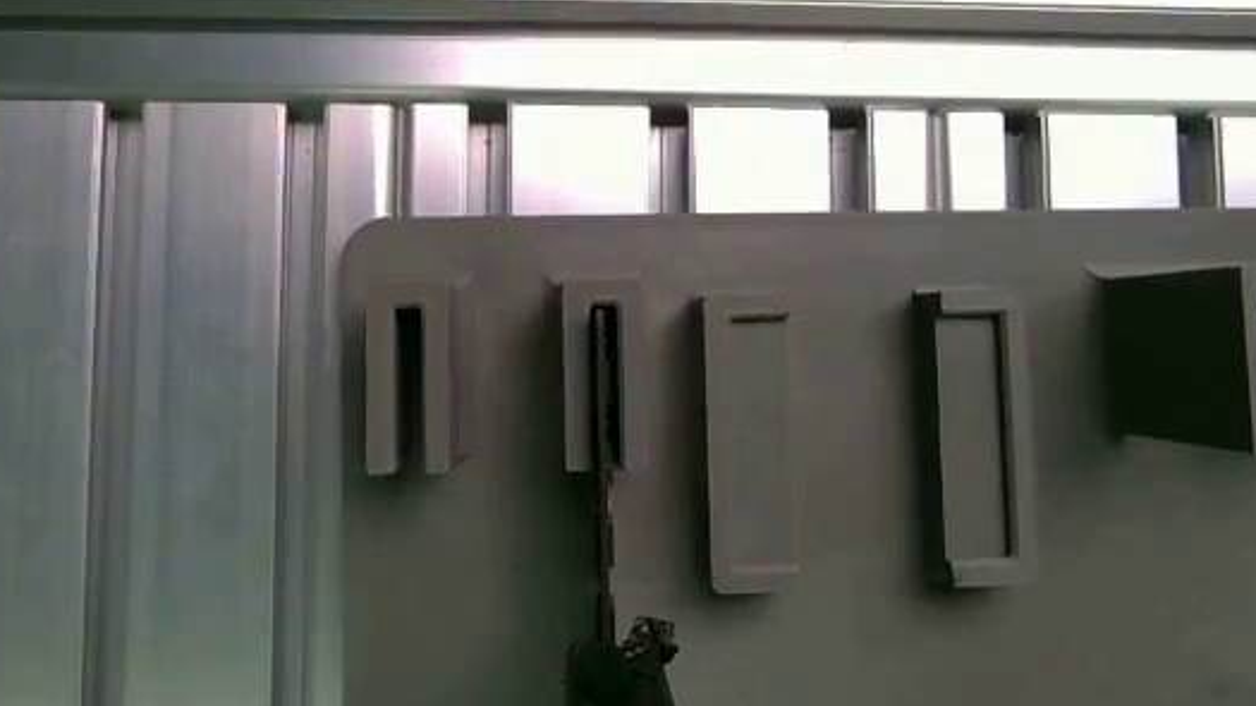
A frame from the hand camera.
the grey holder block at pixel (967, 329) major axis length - 2.3 inches
